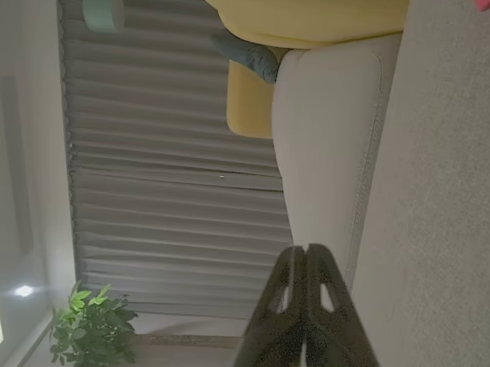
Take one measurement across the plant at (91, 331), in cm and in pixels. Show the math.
True size ≈ 70.6 cm
Opposite edges: (51, 357), (126, 309)
Size in pixels = √((126 − 51)² + (357 − 309)²) = 89 px
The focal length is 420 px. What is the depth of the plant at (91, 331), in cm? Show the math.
Depth = focal length × true size ÷ size in pixels = 420 × 70.6 ÷ 89 = 333.2 cm
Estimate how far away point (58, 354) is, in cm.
340.2
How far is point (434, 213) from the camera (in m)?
0.259
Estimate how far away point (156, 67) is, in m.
3.508
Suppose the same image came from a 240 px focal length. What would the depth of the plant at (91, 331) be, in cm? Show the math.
Depth = focal length × true size ÷ size in pixels = 240 × 70.6 ÷ 89 = 190.4 cm
